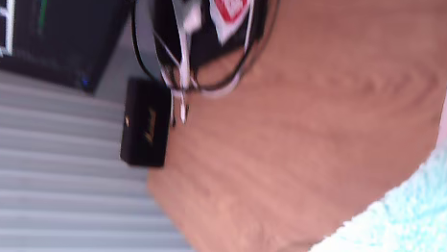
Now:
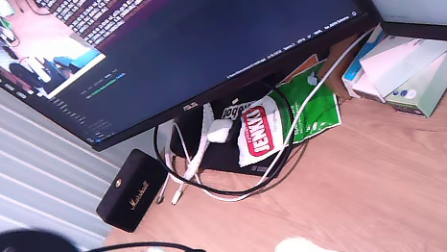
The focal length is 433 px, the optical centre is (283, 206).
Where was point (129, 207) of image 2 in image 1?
[146, 142]
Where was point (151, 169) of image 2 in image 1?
[151, 94]
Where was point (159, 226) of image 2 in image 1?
[181, 151]
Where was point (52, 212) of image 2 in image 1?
[81, 173]
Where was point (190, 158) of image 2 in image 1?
[179, 62]
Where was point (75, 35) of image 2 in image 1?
out of view
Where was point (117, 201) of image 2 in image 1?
[132, 140]
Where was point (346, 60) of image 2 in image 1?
out of view
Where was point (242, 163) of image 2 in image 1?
[222, 41]
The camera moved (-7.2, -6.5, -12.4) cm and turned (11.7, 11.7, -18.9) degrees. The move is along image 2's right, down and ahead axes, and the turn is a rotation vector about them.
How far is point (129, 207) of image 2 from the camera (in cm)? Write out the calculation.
In image 1: (146, 142)
Lens distortion: small
Corrected for the turn = (146, 142) rotated by (-11.7, -11.7, 18.9) degrees = (62, 169)
Disparity in x = 62 − 129 = -67 px
Pixels from centre = 62 − 283 = -221 px
Depth = (focal length × move right − pixels from centre × move ahead) / disparity = (433 × (-7.2) − (-221) × (-12.4)) / (-67) = (-3117.6 − 2740.4) / (-67) = -5858 / (-67) = 87.4 cm
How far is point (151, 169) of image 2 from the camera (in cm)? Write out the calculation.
In image 1: (151, 94)
Lens distortion: small
Corrected for the turn = (151, 94) rotated by (-11.7, -11.7, 18.9) degrees = (88, 126)
Disparity in x = 88 − 151 = -63 px
Pixels from centre = 88 − 283 = -195 px
Depth = (focal length × move right − pixels from centre × move ahead) / disparity = (433 × (-7.2) − (-195) × (-12.4)) / (-63) = (-3117.6 − 2418) / (-63) = -5535.6 / (-63) = 87.9 cm
